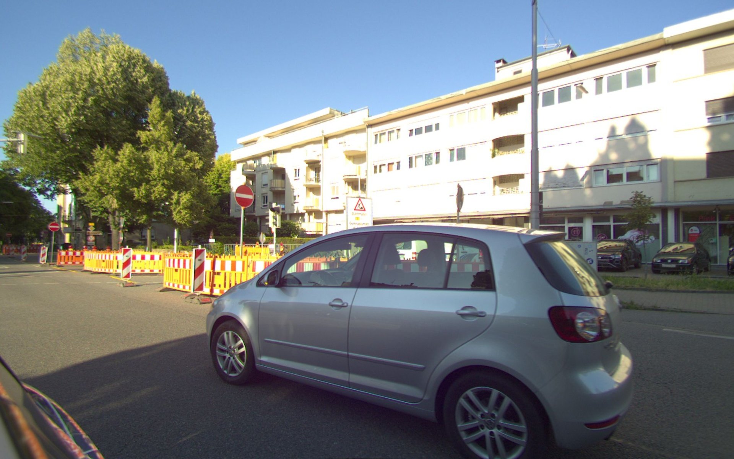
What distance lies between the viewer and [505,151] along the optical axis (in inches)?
1146

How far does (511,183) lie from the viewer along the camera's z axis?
2871 centimetres

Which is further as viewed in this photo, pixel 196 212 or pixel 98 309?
pixel 196 212

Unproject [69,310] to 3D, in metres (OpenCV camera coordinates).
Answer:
(-6.30, 1.72, 8.25)

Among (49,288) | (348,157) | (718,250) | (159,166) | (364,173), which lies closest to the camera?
(49,288)

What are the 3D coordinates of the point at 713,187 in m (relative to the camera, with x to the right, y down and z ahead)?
(18.58, -2.09, 20.09)

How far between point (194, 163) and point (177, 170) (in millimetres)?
3334

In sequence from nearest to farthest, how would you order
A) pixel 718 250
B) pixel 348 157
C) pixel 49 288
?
pixel 49 288 < pixel 718 250 < pixel 348 157

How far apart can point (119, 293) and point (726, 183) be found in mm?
27690

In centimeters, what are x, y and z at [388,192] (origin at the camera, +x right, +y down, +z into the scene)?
(253, -323, 3506)

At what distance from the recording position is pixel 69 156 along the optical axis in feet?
96.5

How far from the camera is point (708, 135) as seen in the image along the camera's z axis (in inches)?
799

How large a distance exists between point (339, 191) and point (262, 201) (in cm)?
1461

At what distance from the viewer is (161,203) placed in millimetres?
28651

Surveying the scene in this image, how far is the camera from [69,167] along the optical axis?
29.3 metres

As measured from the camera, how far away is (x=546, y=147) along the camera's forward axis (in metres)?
26.1

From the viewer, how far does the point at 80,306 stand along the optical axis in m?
8.76

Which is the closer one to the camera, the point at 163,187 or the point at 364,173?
the point at 163,187

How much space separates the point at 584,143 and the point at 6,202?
100981 mm

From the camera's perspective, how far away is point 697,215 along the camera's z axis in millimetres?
23386

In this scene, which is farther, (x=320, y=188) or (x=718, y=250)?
(x=320, y=188)

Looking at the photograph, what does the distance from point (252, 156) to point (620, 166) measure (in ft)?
135

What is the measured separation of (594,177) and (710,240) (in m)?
6.57
